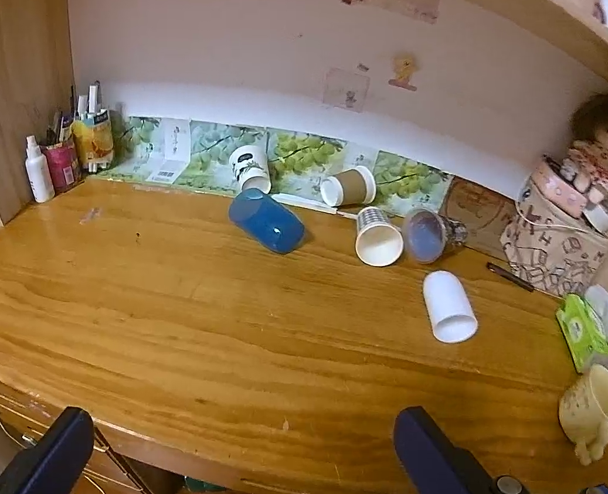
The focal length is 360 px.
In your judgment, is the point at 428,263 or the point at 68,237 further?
the point at 428,263

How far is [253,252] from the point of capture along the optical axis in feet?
1.719

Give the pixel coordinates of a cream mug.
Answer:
(590, 409)

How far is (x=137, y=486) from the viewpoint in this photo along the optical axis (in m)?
0.571

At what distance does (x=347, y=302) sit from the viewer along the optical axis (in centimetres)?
47.9

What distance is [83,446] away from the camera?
0.079 metres

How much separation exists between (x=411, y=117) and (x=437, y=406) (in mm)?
481

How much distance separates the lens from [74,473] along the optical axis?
0.232ft

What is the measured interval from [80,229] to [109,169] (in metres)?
0.213

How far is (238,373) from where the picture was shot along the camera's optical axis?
36.4 centimetres

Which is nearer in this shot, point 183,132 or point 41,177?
point 41,177

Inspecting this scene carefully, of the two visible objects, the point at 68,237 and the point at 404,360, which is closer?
the point at 404,360

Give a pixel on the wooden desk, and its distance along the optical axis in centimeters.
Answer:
(181,326), 39.8 centimeters

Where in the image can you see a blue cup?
(266, 220)

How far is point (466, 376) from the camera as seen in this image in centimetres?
42.0

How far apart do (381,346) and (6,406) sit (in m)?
0.591

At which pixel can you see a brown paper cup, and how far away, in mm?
(348, 185), 632 mm

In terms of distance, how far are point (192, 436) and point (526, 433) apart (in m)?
0.420

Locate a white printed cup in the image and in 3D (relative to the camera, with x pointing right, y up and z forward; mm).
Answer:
(248, 161), at (-93, 154, 623)

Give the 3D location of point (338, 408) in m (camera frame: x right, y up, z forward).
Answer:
(0.041, -0.169, 0.354)

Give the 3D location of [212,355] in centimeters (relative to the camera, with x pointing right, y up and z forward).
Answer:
(-10.0, -12.0, 37.6)

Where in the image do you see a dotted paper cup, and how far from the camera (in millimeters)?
(379, 237), 536 millimeters

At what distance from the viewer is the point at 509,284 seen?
0.601 meters
